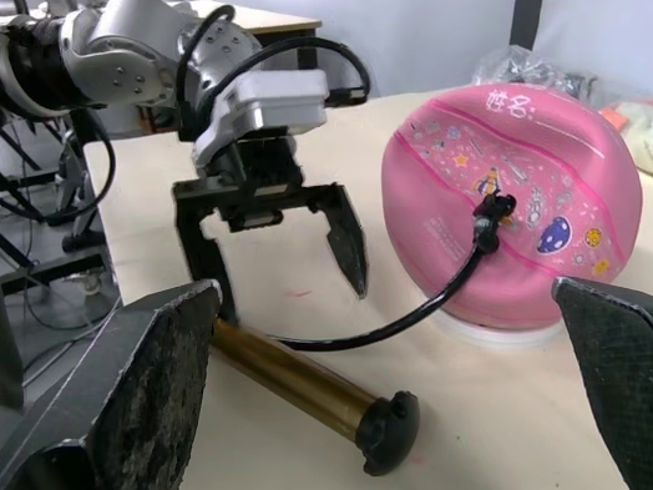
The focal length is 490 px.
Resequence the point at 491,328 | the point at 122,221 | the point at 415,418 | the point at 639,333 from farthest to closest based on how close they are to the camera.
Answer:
1. the point at 122,221
2. the point at 491,328
3. the point at 415,418
4. the point at 639,333

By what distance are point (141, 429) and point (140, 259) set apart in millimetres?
397

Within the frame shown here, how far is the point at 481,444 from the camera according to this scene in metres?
0.260

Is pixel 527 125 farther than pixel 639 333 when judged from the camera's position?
Yes

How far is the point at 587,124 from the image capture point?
27.3 centimetres

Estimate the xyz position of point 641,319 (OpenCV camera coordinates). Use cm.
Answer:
(4.7, 1.1, 7.1)

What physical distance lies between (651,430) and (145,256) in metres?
0.426

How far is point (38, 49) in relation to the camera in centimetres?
31.9

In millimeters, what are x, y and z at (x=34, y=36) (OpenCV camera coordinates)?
(-186, -133, 320)

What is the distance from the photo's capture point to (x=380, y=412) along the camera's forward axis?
0.235 metres

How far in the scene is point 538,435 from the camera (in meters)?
0.263

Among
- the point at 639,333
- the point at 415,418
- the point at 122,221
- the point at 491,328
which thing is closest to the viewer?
the point at 639,333

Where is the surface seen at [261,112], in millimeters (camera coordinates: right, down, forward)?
(-29, -59, 224)

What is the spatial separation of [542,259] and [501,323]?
5.6 cm

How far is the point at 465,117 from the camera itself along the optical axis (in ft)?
1.055

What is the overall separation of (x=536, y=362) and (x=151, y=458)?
0.972 ft

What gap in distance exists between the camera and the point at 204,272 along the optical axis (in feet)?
0.904

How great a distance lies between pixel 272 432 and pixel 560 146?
22.9 cm

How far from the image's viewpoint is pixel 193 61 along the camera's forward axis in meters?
0.294

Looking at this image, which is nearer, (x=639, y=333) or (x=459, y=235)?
(x=639, y=333)

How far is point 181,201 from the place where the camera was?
0.867 feet

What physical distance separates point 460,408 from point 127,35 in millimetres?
294

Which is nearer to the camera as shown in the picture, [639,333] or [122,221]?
[639,333]
